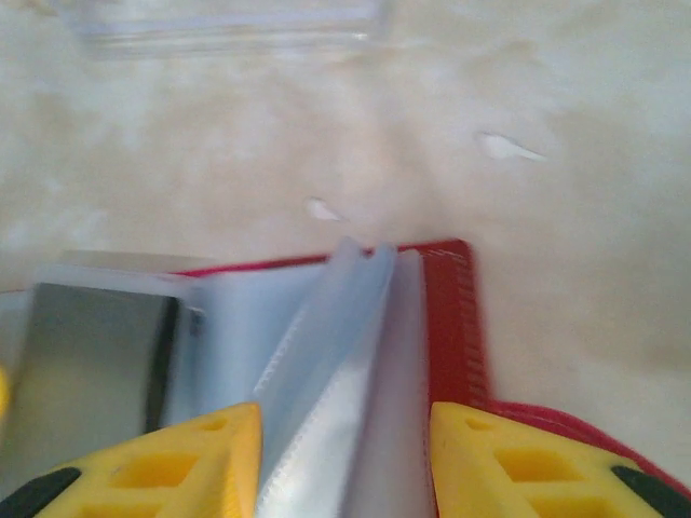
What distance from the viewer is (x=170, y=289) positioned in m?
0.127

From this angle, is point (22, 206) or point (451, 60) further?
point (22, 206)

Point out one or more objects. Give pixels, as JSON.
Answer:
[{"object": "raised clear pocket", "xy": [324, 345]}]

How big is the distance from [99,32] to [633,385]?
19.5 cm

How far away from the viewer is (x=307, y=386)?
111 millimetres

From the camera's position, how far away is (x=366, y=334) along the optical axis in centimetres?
11.1

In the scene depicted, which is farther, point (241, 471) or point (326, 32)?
point (326, 32)

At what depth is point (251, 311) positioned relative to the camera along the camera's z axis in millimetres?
120

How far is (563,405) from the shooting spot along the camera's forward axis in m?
0.103

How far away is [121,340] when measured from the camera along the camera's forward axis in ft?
0.395

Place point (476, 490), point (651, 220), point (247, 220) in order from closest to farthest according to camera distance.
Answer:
point (476, 490) → point (651, 220) → point (247, 220)

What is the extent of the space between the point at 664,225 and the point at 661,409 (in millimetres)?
44

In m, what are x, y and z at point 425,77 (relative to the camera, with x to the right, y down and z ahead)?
(0.023, -0.053, 0.120)

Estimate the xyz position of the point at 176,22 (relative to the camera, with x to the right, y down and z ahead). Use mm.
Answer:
(-56, -80, 140)

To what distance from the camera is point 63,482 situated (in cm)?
6.0

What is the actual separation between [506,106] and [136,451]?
117mm

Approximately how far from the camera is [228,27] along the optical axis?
5.33 inches

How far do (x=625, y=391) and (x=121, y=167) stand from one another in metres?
0.159
